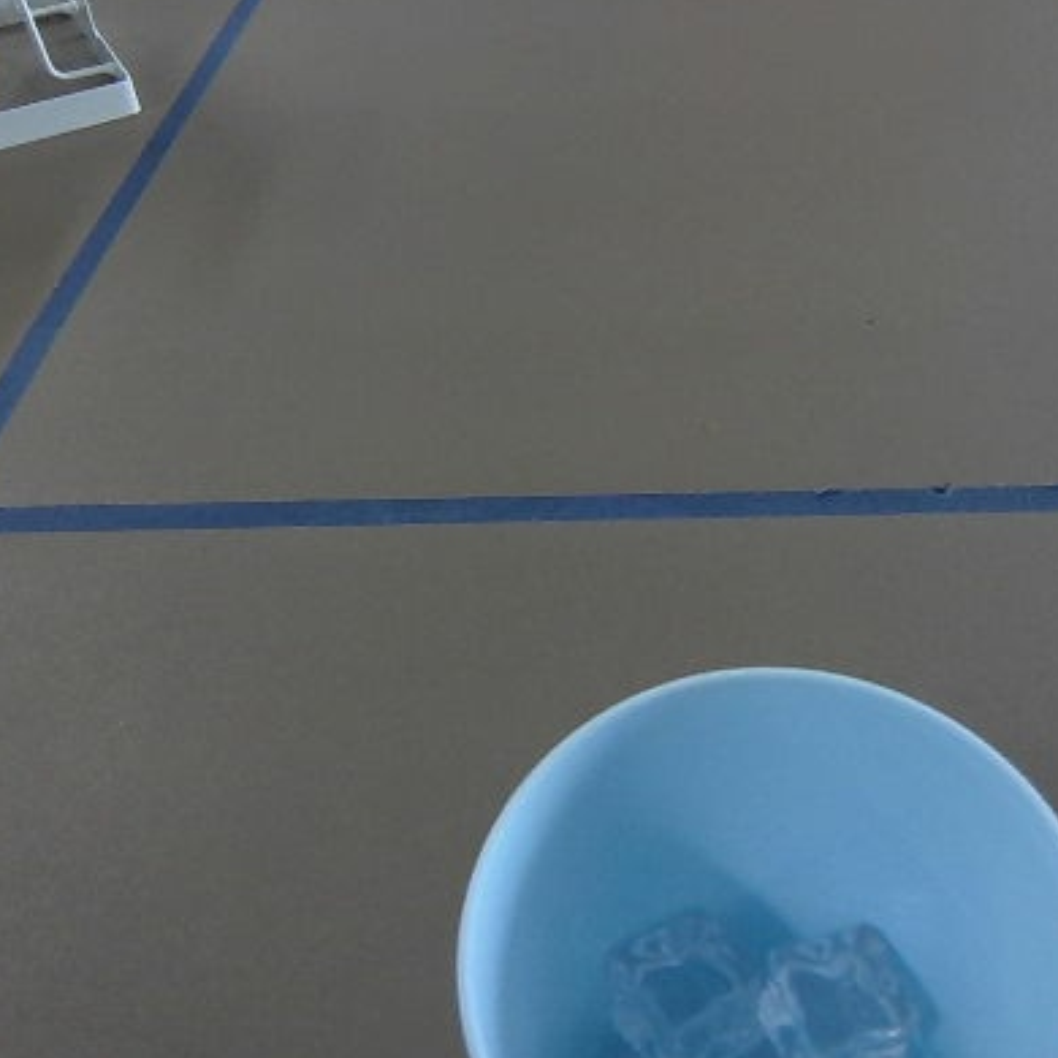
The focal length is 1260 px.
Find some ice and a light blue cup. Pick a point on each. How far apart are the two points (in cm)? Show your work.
Ice: at (682, 988), depth ~ 20.1 cm
Light blue cup: at (804, 801), depth ~ 19.7 cm
Offset across the image ~ 3.6 cm
Depth offset = 20.1 - 19.7 = 0.4 cm
Total distance = sqrt(offset across the image**2 + depth offset**2) = sqrt(3.6**2 + 0.4**2) = 3.6 cm
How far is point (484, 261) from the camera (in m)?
0.423
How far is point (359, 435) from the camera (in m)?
0.356
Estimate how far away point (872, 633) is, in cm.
29.8
